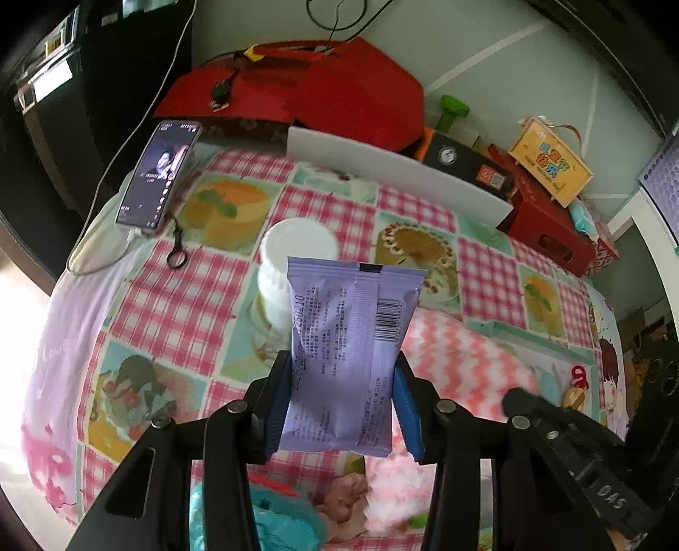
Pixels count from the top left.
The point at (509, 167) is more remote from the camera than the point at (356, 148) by 9.9 cm.
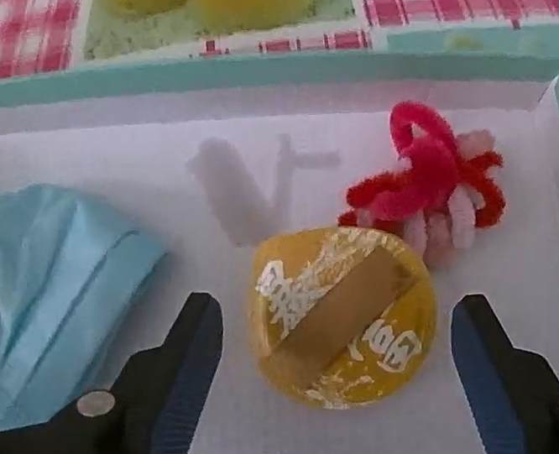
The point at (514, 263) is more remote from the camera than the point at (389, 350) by 2.8 cm.
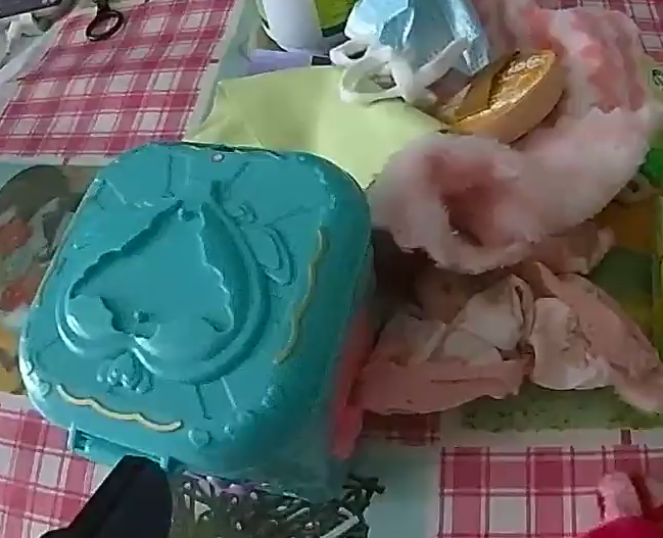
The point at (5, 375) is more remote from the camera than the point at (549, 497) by 5.7 cm.
